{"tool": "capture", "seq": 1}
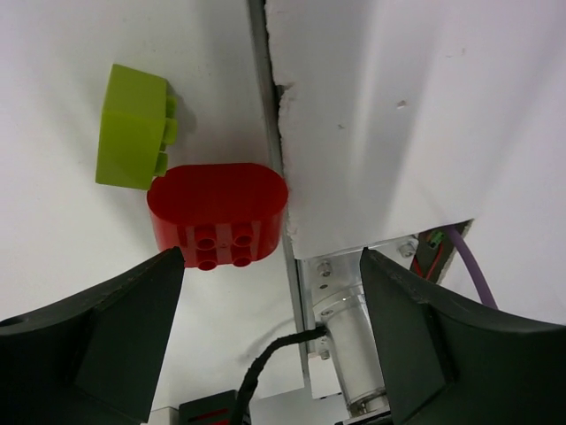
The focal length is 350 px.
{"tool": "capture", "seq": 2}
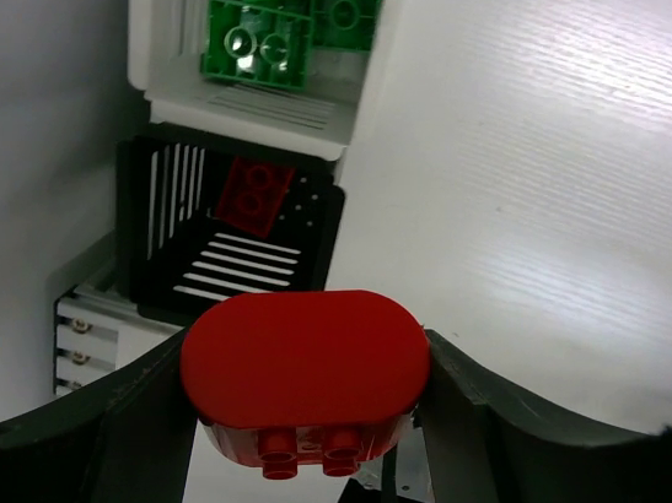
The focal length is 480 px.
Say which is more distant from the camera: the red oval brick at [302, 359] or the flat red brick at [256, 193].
the flat red brick
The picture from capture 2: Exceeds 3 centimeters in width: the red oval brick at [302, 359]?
yes
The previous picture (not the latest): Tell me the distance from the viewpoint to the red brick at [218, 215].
about 14.8 centimeters
